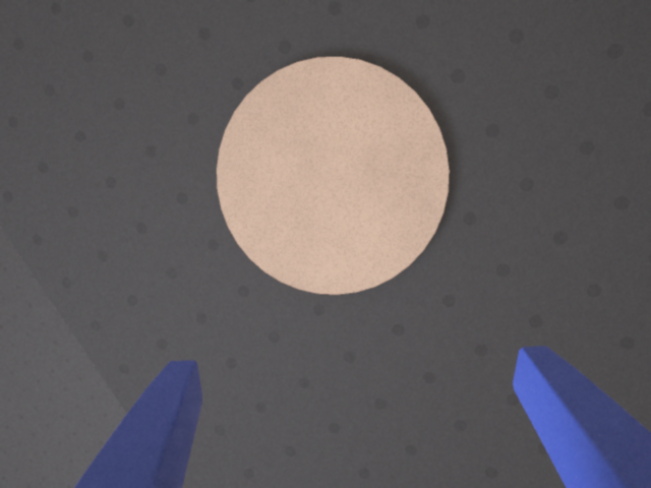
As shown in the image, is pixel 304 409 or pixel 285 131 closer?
pixel 285 131

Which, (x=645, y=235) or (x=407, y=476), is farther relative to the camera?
(x=407, y=476)

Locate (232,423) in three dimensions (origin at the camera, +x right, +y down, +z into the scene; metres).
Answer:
(-0.047, 0.090, 0.242)

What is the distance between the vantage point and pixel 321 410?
0.232m

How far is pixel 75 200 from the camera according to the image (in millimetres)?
239

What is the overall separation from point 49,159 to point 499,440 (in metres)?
0.252

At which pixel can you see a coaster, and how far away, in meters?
[333, 175], 0.210 meters

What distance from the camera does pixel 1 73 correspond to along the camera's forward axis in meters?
0.236

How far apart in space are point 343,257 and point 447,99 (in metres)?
0.080

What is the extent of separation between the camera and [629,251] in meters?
0.197

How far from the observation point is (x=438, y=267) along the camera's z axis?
0.212 m

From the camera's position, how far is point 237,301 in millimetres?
232

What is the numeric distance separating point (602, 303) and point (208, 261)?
0.175 meters

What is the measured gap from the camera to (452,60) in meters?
0.198

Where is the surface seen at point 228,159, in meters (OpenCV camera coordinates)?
(-0.044, -0.038, 0.217)

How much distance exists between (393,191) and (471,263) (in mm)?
46

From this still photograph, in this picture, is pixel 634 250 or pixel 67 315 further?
pixel 67 315

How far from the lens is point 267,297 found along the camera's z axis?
22.9cm
